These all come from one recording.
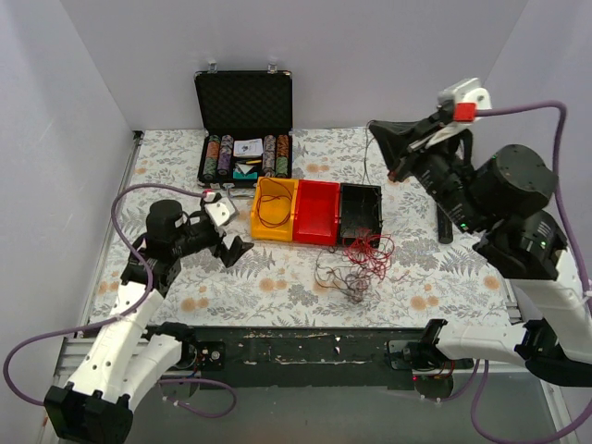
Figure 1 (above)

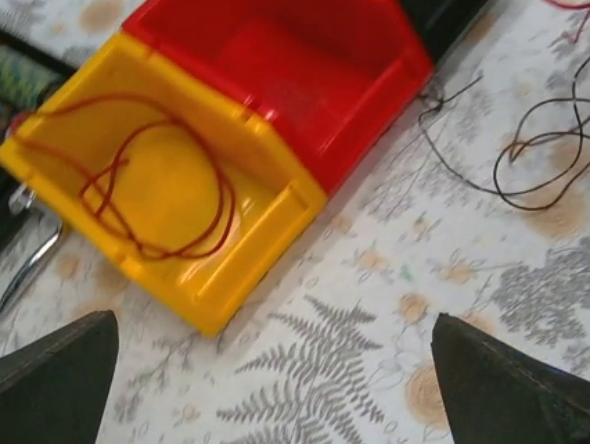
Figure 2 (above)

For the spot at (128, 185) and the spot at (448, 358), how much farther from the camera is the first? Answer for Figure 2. It's 28.0 centimetres deeper.
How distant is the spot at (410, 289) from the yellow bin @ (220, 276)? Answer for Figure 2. I get 12.5 centimetres.
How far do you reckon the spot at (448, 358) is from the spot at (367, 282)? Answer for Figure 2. Roughly 22.9 centimetres.
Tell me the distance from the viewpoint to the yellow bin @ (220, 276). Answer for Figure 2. Looks like 33.3 centimetres.
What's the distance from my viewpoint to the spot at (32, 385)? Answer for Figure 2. About 9.6 centimetres.
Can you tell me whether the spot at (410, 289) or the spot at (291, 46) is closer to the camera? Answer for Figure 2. Should be the spot at (410, 289).
